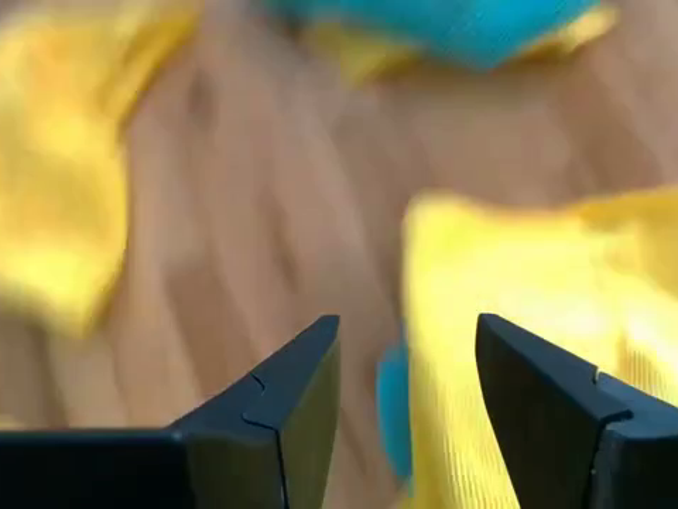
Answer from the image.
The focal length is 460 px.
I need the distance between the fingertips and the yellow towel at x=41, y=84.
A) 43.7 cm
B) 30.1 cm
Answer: B) 30.1 cm
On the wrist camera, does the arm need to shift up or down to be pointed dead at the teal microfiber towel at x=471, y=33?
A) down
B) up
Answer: B) up
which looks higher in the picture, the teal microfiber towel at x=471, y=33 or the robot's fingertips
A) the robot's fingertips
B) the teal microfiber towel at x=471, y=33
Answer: B) the teal microfiber towel at x=471, y=33
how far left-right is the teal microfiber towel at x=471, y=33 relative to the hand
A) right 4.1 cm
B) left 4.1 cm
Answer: A) right 4.1 cm
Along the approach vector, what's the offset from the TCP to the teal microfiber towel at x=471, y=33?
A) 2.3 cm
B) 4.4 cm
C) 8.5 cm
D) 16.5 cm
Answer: D) 16.5 cm
